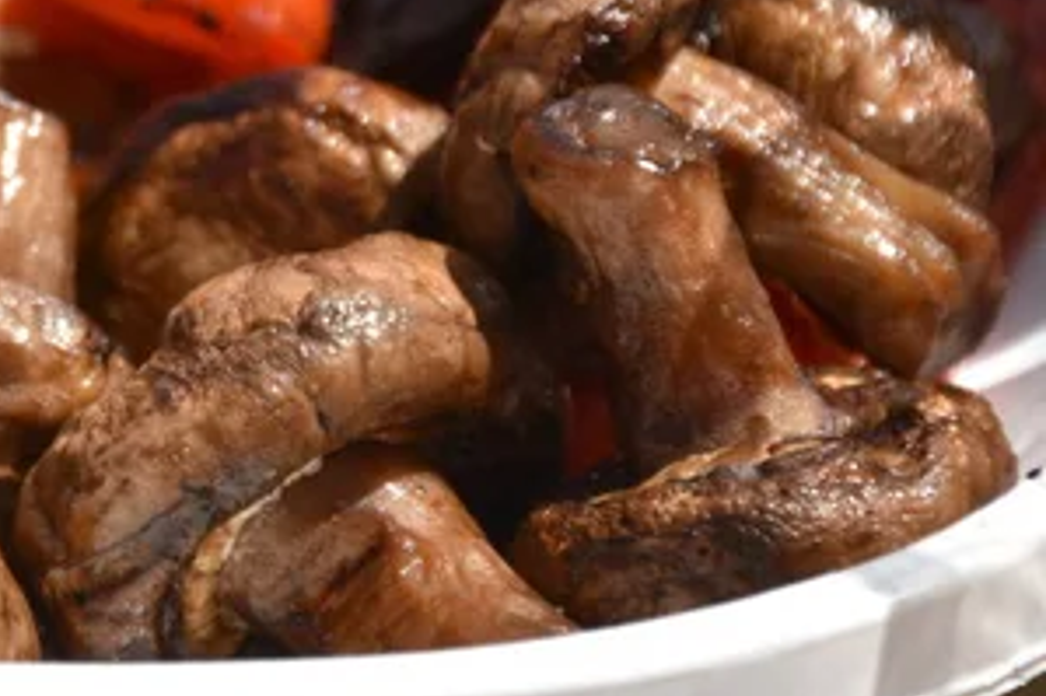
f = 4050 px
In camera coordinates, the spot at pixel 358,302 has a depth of 33.2 cm.
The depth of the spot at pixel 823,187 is 34.5 cm.
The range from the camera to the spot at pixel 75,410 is 33.8 cm.
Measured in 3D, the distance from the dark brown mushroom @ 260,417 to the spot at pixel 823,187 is 5.5 cm.
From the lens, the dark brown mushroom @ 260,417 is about 32.8 cm away.
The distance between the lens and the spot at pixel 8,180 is 35.3 cm.
